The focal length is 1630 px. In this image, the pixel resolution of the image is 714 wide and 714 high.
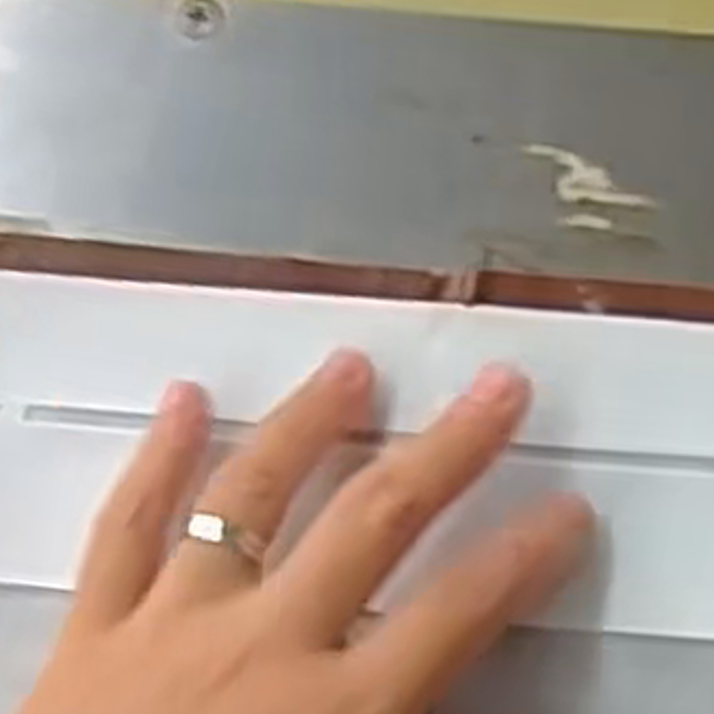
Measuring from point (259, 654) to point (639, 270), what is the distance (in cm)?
13.2

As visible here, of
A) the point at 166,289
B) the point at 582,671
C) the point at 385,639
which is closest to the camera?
the point at 385,639

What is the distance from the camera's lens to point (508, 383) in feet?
1.079

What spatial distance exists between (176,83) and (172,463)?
10.5cm

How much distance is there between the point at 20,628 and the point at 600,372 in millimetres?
131

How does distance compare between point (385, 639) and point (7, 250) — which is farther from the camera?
point (7, 250)

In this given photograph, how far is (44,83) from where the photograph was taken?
388 millimetres

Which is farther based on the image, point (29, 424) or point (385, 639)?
point (29, 424)

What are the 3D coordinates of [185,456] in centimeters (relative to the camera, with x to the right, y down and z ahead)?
(-3.4, 2.0, 33.1)

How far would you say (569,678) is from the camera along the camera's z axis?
0.328 metres

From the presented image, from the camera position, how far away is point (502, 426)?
0.325 meters

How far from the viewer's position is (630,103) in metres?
0.382

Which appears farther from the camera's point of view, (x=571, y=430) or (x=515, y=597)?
(x=571, y=430)

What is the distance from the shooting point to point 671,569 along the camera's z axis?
33.5 centimetres

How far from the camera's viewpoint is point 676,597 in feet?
1.093

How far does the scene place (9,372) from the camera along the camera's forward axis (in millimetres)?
353

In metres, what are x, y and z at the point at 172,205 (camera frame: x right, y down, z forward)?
(-0.043, -0.035, 0.378)

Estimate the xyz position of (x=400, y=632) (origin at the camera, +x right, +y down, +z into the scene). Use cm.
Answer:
(0.8, 4.9, 29.2)

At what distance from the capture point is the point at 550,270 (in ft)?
1.195

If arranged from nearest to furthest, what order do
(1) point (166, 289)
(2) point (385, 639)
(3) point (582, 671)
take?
1. (2) point (385, 639)
2. (3) point (582, 671)
3. (1) point (166, 289)

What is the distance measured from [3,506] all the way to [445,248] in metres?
0.110

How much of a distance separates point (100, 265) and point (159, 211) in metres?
0.020

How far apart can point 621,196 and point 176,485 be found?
0.123m
